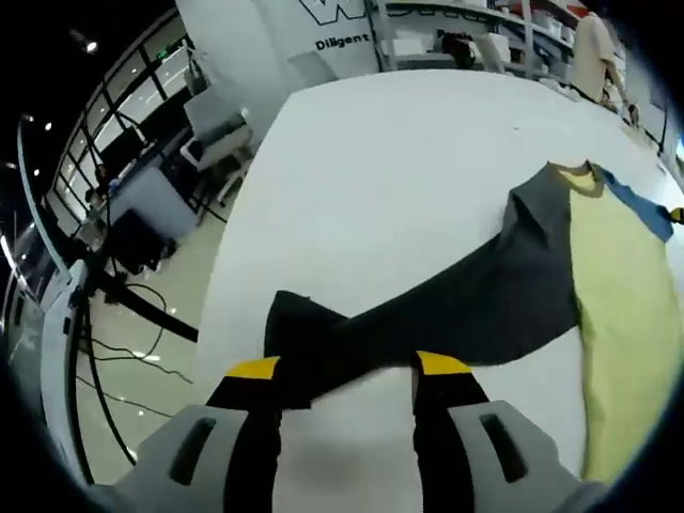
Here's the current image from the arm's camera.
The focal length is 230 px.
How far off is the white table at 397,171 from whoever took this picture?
approx. 25.1 cm

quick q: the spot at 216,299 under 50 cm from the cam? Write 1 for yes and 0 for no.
1

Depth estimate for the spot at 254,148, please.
approx. 176.3 cm

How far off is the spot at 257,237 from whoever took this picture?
approx. 24.0 cm

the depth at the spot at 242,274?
approx. 21.5 cm

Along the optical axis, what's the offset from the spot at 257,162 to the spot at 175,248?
approx. 122.2 cm

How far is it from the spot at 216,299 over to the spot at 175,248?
approx. 194.5 cm

